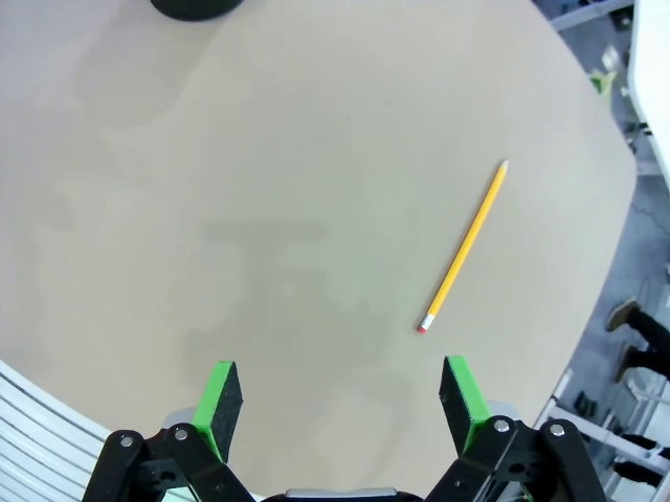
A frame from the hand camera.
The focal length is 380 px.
Work out how far point 618,103 is from the camera's viewpoint.
(A) 1.02 m
(B) 3.47 m
(C) 1.88 m
(D) 6.40 m
Answer: C
Camera-to-point 605,98 range?
(A) 0.70 m
(B) 1.22 m
Answer: B
From where this photo was taken, how far away is point 64,218?
(A) 0.46 m
(B) 0.05 m
(C) 0.10 m
(D) 0.21 m
Answer: D
What's the straight distance from point 64,218 over to point 448,138?
(A) 0.20 m
(B) 0.31 m
(C) 0.49 m
Answer: B
I'm trying to tell which is farther from the camera, point 345,371 or point 645,288.
(A) point 345,371
(B) point 645,288
Answer: B
